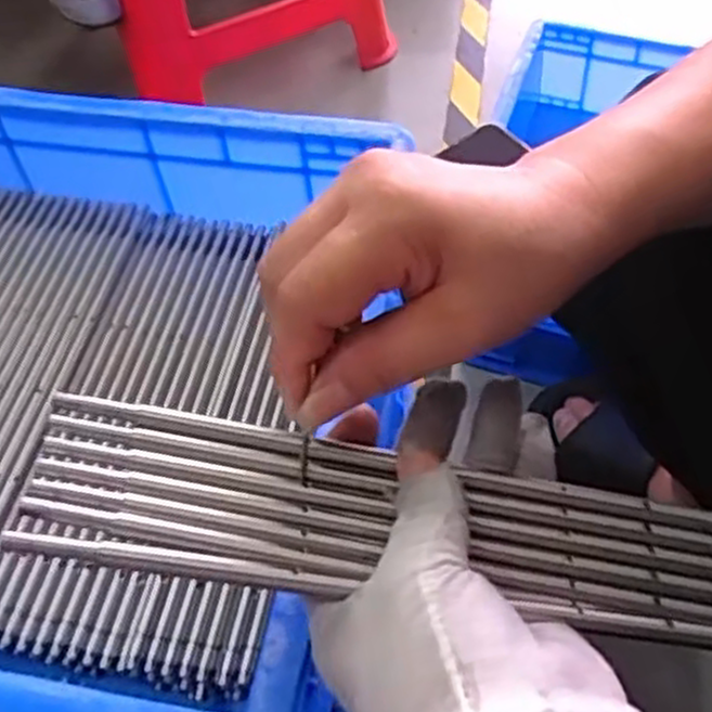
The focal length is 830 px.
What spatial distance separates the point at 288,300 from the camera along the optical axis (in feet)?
0.847

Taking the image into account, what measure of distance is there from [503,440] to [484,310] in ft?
0.245

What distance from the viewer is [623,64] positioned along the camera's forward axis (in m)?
0.805

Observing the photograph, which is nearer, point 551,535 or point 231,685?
point 551,535

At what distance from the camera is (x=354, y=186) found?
0.263 m

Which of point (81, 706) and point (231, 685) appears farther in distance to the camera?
point (231, 685)

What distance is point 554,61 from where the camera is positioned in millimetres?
841

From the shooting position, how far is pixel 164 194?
510 mm

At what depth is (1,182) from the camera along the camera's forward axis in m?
0.528

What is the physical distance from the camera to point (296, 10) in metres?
0.979

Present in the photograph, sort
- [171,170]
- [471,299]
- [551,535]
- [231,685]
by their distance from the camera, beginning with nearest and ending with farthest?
[471,299]
[551,535]
[231,685]
[171,170]

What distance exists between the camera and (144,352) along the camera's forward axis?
0.472 meters

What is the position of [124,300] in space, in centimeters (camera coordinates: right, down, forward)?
(-13.3, -3.6, 48.6)

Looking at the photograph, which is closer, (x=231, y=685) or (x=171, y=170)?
(x=231, y=685)

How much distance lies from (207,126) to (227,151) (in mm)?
18

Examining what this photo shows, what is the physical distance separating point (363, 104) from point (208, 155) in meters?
0.684

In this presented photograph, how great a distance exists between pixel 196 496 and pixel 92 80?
0.972 meters

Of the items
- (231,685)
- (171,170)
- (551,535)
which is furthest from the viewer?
(171,170)

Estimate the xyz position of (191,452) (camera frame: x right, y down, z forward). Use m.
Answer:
(-0.056, 0.030, 0.297)

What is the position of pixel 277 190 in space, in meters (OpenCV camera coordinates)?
(-0.046, -0.102, 0.488)

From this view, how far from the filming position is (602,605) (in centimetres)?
30.1

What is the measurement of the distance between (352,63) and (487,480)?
878 millimetres

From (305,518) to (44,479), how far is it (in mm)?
85
